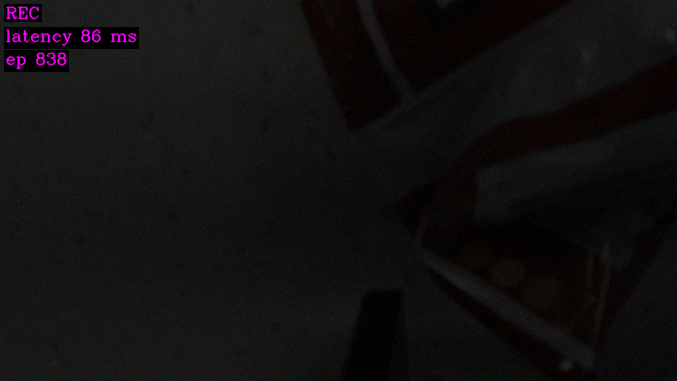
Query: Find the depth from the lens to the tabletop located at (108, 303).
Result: 7.9 in
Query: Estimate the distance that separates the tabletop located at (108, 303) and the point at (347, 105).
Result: 3.4 in
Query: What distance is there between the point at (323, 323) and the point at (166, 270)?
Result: 1.4 in
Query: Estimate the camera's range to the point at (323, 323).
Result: 7.5 in
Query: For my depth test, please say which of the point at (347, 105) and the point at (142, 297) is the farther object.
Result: the point at (142, 297)
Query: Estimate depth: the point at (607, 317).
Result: 4.6 in
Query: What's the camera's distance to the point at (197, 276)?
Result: 7.6 in
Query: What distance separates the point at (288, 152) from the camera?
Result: 7.1 in
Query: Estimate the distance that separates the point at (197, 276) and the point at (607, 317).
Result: 4.1 in
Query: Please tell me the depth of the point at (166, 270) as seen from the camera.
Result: 7.7 in
